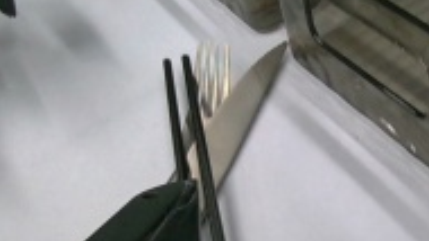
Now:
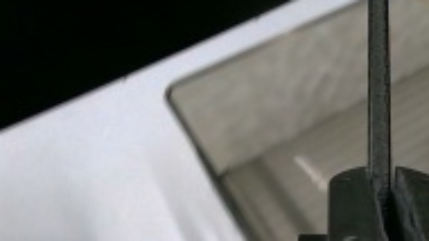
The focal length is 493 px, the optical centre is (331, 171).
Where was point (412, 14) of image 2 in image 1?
out of view
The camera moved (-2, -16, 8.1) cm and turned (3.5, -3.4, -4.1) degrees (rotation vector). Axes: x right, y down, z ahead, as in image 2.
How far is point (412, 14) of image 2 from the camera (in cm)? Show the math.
Same point in image 1: out of view, so can't triangulate
Depth by eye ~ 32.3 cm
